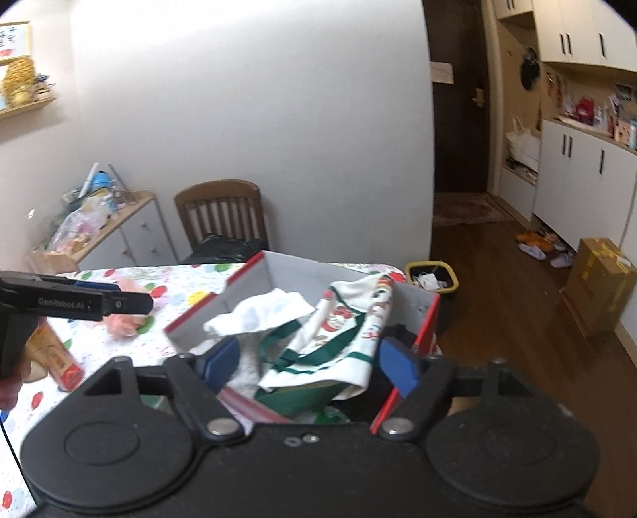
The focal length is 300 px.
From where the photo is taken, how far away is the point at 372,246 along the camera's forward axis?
4.423 feet

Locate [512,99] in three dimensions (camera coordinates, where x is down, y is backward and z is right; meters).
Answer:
(-1.580, -1.895, 1.832)

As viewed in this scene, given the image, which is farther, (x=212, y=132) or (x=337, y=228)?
(x=337, y=228)

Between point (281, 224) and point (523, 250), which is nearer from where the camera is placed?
point (281, 224)

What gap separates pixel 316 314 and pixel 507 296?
157.9 centimetres

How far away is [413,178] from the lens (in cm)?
115.0

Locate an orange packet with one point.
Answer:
(56, 355)

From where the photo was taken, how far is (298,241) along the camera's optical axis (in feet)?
4.455

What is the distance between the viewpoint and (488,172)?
98.09 inches

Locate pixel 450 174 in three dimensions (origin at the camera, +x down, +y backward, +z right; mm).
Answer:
(-941, -2541, 1331)

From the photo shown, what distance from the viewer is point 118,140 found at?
1.103 metres

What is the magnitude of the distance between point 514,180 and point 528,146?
0.351 metres

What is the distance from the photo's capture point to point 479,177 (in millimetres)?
2538

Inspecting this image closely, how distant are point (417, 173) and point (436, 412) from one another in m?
1.228

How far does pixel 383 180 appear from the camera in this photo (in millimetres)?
1169

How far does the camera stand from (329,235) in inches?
52.37

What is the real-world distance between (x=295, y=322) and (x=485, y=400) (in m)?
0.284

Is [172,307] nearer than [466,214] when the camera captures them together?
Yes
